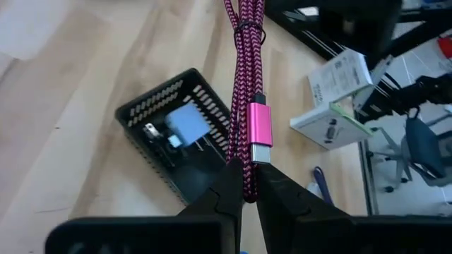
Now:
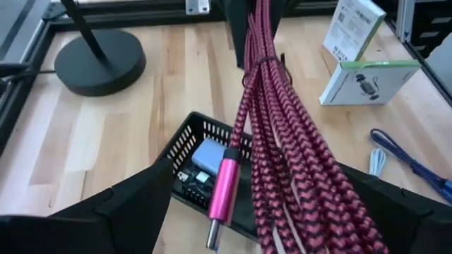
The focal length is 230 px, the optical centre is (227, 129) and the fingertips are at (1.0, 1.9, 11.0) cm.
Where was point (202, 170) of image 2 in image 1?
[175, 134]
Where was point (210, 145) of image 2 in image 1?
[191, 112]
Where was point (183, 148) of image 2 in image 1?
[158, 102]
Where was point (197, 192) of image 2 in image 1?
[161, 152]
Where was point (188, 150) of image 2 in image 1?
[160, 106]
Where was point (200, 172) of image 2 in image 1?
[173, 135]
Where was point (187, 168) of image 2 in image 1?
[154, 124]
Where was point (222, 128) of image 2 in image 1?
[215, 101]
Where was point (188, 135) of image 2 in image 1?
[173, 90]
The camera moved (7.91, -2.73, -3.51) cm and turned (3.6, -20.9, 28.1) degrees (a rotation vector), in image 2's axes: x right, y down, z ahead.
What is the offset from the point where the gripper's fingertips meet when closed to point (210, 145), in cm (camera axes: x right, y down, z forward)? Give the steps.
Same point in image 1: (191, 112)
Lens distortion: small
Without the rotation = (191, 112) rotated by (-3.6, 20.9, -28.1) degrees = (272, 125)
Parallax in x = 272 - 210 = 62 px
Pixels from centre = 272 - 227 = 45 px
Depth = (focal length · move right - pixels from centre · move ahead) / parallax = (230 · 7.91 - 45 · (-3.51)) / 62 = (1819.3 - (-157.95)) / 62 = 1977.25 / 62 = 31.9 cm
Right of the camera ≈ -2.5 cm
Down from the camera ≈ 2.3 cm
From the fingertips = (right, down, depth) - fingertips = (-2.5, 2.3, 31.9) - (1.0, 1.9, 11.0) = (-3.5, 0.4, 20.9) cm
Between the fingers? no
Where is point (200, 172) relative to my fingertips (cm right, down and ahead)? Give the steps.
Same point in image 1: (173, 135)
Lens distortion: small
Without the rotation = (173, 135) rotated by (-3.6, 20.9, -28.1) degrees = (267, 153)
Parallax in x = 267 - 200 = 67 px
Pixels from centre = 267 - 227 = 40 px
Depth = (focal length · move right - pixels from centre · move ahead) / parallax = (230 · 7.91 - 40 · (-3.51)) / 67 = (1819.3 - (-140.4)) / 67 = 1959.7 / 67 = 29.2 cm
Right of the camera ≈ -3.6 cm
Down from the camera ≈ 5.5 cm
From the fingertips = (right, down, depth) - fingertips = (-3.6, 5.5, 29.2) - (1.0, 1.9, 11.0) = (-4.6, 3.6, 18.2) cm
Between the fingers? no
